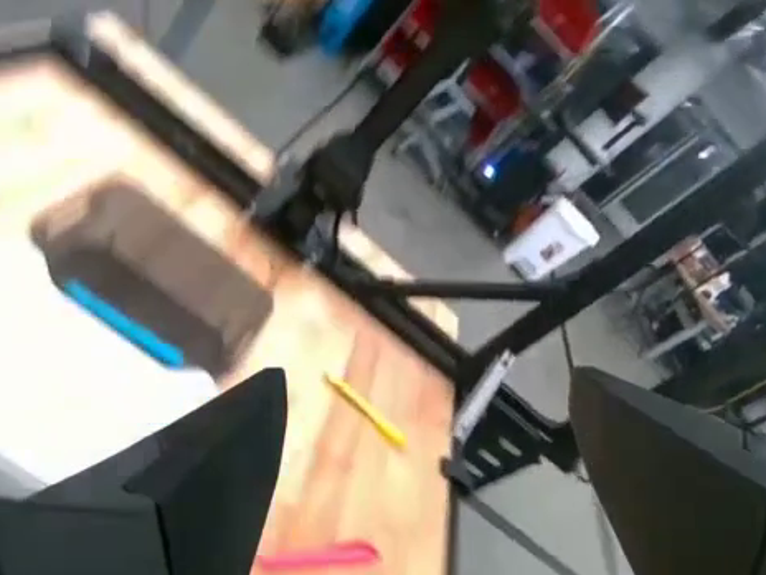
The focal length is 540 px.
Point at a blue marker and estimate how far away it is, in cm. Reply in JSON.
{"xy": [126, 327], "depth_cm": 47.4}
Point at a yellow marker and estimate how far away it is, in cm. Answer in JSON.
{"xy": [345, 390], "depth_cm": 66.8}
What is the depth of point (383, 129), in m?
0.66
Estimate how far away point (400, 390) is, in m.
0.76
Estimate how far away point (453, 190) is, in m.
4.14
